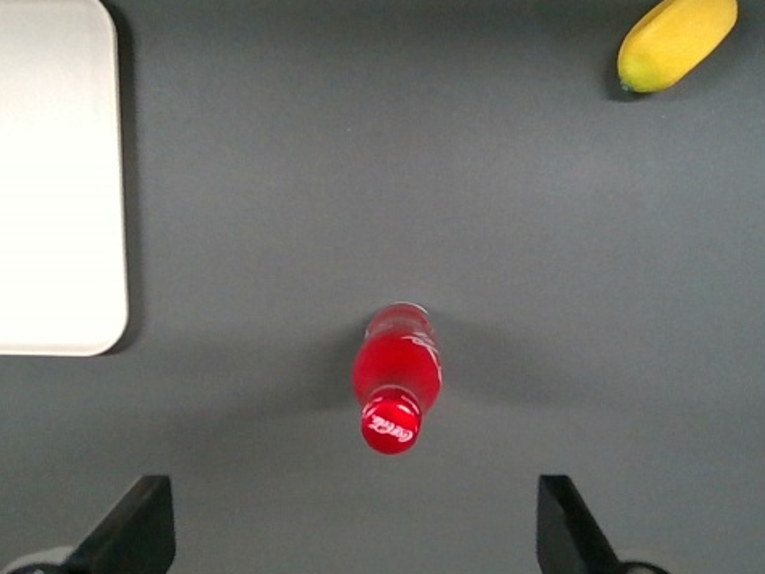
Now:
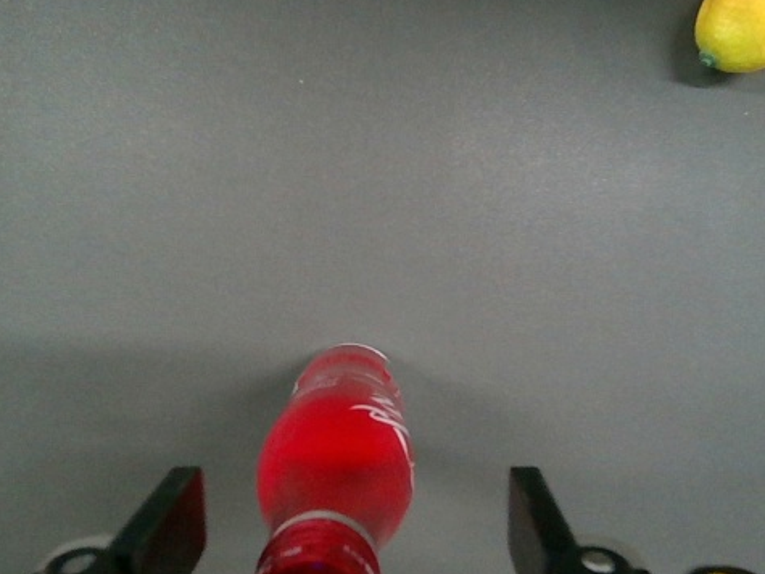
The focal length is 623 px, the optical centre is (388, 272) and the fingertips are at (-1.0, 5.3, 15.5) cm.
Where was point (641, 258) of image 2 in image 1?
[595, 226]
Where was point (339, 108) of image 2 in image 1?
[376, 145]
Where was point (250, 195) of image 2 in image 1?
[322, 210]
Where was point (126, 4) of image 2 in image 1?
[229, 90]
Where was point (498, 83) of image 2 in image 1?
[484, 114]
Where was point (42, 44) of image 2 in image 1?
[178, 123]
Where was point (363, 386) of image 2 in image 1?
[407, 327]
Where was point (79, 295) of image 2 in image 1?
[219, 285]
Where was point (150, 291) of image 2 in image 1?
[264, 279]
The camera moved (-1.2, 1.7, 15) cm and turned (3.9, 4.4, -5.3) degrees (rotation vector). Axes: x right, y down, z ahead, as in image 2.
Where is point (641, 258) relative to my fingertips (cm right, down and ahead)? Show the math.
In image 1: (595, 226)
Lens distortion: small
With the camera's turn undone = (595, 226) rotated by (-3.9, -4.4, 5.3) degrees = (544, 286)
Disparity in x = 544 − 641 = -97 px
Pixels from centre = 544 − 388 = 156 px
Depth = (focal length × move right − pixels from centre × move ahead) / disparity = (623 × (-1.2) − 156 × 15) / (-97) = (-747.6 − 2340) / (-97) = -3087.6 / (-97) = 31.8 cm
Right of the camera = (x − centre x) × depth / focal length = (641 − 388) × 31.8 / 623 = 12.9 cm
Down from the camera = (y − centre y) × depth / focal length = (258 − 272) × 31.8 / 623 = -0.7 cm
Offset = (right, down, depth) − fingertips = (12.9, -0.7, 31.8) − (-1.0, 5.3, 15.5) = (13.9, -6.0, 16.3) cm
Between the fingers? no
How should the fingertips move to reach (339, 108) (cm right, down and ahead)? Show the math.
In image 1: (376, 145)
Lens distortion: small
With the camera's turn undone = (376, 145) rotated by (-3.9, -4.4, 5.3) degrees = (338, 185)
Disparity in y = 185 − 108 = 77 px
Pixels from centre = 185 − 272 = -87 px
Depth = (focal length × move down − pixels from centre × move ahead) / disparity = (623 × 1.7 − (-87) × 15) / 77 = (1059.1 − (-1305)) / 77 = 2364.1 / 77 = 30.7 cm
Right of the camera = (x − centre x) × depth / focal length = (339 − 388) × 30.7 / 623 = -2.4 cm
Down from the camera = (y − centre y) × depth / focal length = (108 − 272) × 30.7 / 623 = -8.1 cm
Offset = (right, down, depth) − fingertips = (-2.4, -8.1, 30.7) − (-1.0, 5.3, 15.5) = (-1.4, -13.4, 15.2) cm
Between the fingers? no
